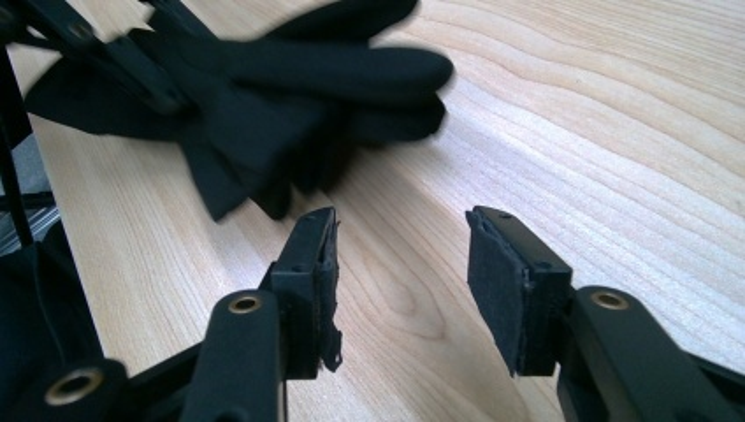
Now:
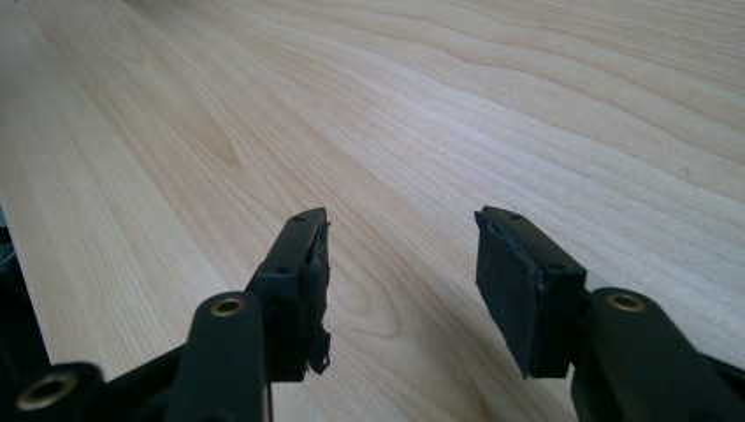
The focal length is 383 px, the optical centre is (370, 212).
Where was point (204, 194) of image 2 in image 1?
hidden
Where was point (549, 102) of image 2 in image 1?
[601, 125]
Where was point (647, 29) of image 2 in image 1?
[705, 59]
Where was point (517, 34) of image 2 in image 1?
[571, 54]
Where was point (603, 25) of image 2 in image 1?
[660, 52]
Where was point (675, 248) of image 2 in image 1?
[723, 279]
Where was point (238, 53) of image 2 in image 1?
hidden
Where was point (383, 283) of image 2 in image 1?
[430, 288]
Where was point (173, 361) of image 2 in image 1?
on the gripper
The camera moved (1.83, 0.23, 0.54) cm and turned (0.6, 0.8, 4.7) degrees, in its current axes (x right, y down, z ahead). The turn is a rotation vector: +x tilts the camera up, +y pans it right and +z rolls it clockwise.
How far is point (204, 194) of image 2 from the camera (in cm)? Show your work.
Match in image 1: hidden, so can't triangulate
Depth ~ 18.6 cm
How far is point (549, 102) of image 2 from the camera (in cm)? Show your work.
Match in image 1: (601, 125)
Lens distortion: small
Without the rotation = (601, 125) rotated by (-0.6, -0.8, -4.7) degrees = (586, 112)
Disparity in x = 586 - 549 = 37 px
Pixels from centre = 586 - 370 = 216 px
Depth = (focal length * move right - pixels from centre * move ahead) / disparity = (383 * 1.83 - 216 * 0.54) / 37 = (700.89 - 116.64) / 37 = 584.25 / 37 = 15.8 cm
